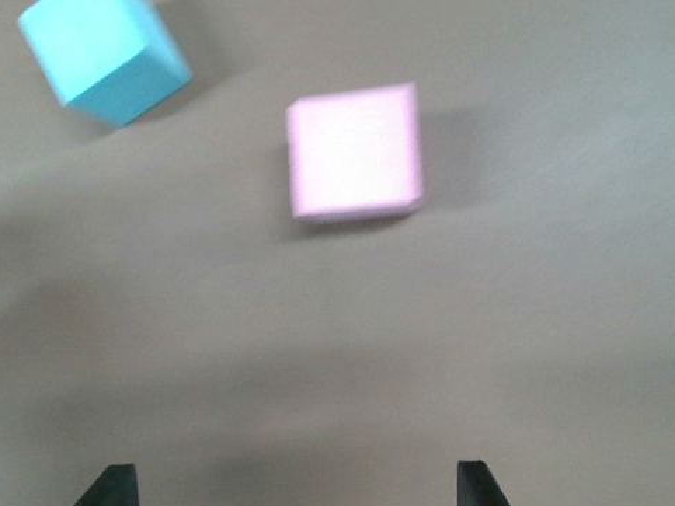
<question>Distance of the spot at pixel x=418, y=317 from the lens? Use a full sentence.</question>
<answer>The spot at pixel x=418, y=317 appears at a camera distance of 331 mm.</answer>
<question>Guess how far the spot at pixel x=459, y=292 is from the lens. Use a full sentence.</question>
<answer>In this image, the depth of the spot at pixel x=459, y=292 is roughly 327 mm.</answer>
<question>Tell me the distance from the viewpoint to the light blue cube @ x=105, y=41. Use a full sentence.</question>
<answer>From where the picture was taken, the light blue cube @ x=105, y=41 is about 300 mm away.</answer>
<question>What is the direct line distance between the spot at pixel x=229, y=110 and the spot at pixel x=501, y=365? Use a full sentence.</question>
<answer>The 3D distance between the spot at pixel x=229, y=110 and the spot at pixel x=501, y=365 comes to 234 mm.</answer>
